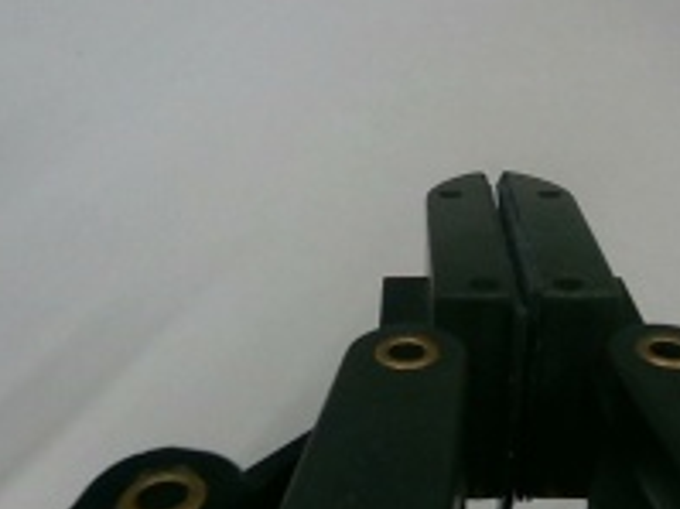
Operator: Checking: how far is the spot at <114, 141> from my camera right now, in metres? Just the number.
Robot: 0.228
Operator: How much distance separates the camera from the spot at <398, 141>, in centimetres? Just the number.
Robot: 22.2
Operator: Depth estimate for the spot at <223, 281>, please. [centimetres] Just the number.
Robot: 19.7
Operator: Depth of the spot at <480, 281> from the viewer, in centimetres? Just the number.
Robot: 8.9
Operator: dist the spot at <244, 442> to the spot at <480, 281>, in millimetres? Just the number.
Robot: 99
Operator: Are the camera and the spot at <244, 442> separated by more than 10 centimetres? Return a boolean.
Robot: True
